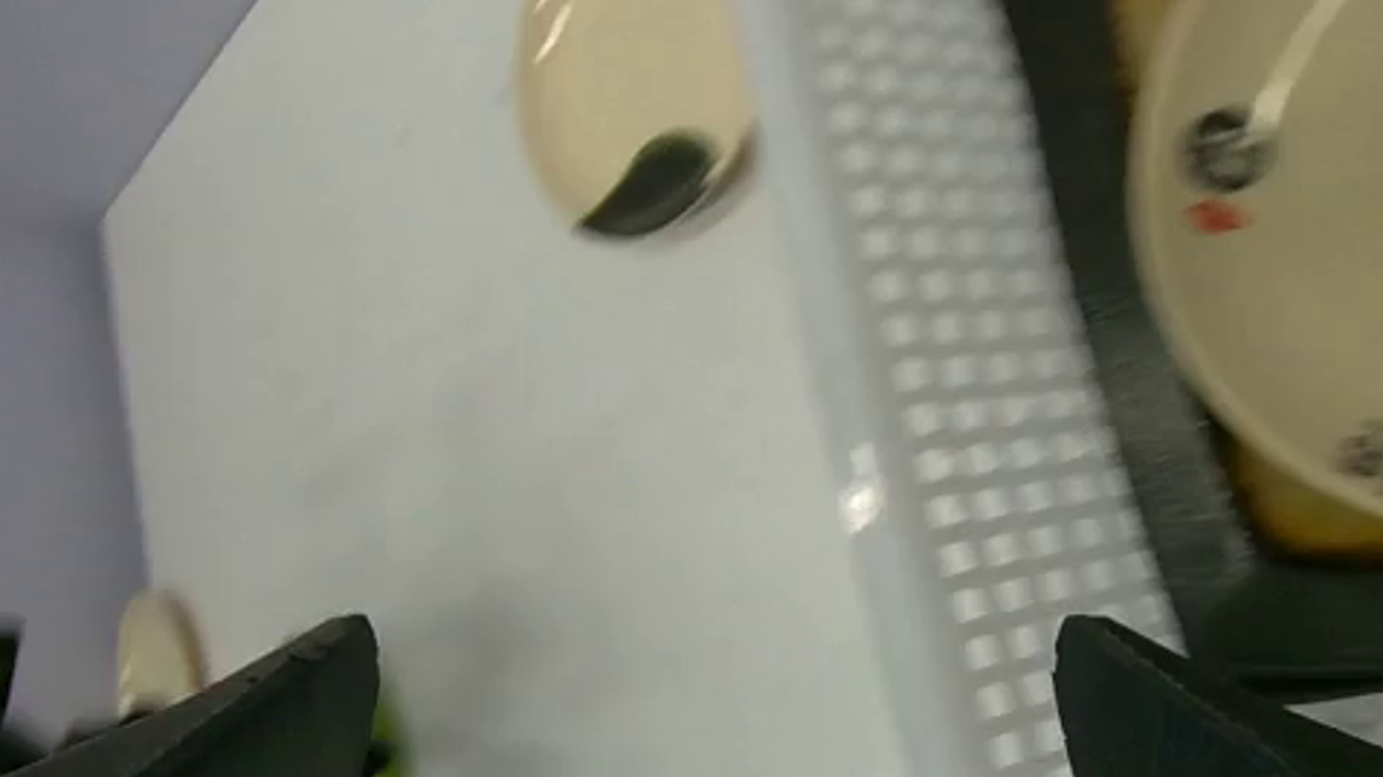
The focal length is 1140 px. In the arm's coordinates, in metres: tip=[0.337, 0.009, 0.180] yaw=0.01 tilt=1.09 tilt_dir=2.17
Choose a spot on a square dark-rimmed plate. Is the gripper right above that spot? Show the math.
Square dark-rimmed plate: at (1300, 618)
Where the gripper would land: (1207, 562)
Gap right in the picture ≈ 0.019 m
Gap up in the picture ≈ -0.011 m
Picture right, in the arm's axes = (cos(yaw), sin(yaw)) = (cos(0.01), sin(0.01)) = (1.000, 0.010)
Picture up, in the arm's axes = (-sin(yaw), cos(yaw)) = (-0.010, 1.000)
Move = gap right × picture right + gap up × picture up = 0.019 × (1.000, 0.010) + (-0.011) × (-0.010, 1.000) = (0.019, -0.011) m
Target = tip + move = (0.337, 0.009) + (0.019, -0.011) = (0.356, -0.002) m
Length of the move = √(0.019² + (-0.011)²) = 0.022 m
Lined up (within 0.02 m)? 0.022 ≥ 0.02, so no
